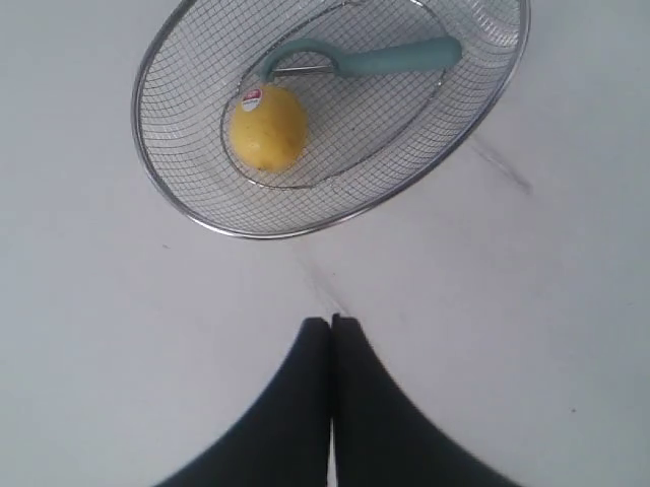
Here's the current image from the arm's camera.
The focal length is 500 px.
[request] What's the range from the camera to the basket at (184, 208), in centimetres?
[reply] 36.7
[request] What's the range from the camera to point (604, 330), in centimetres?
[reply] 38.7
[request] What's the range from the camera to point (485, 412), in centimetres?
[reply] 38.1
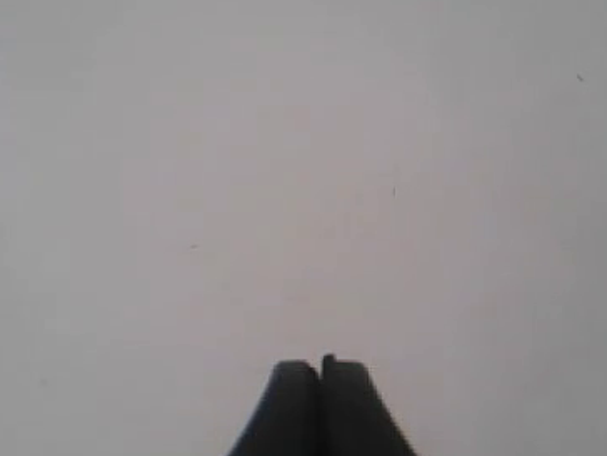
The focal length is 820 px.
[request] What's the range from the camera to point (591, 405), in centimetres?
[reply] 26.2
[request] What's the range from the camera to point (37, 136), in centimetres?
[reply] 38.7
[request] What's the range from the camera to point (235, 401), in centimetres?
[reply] 27.1
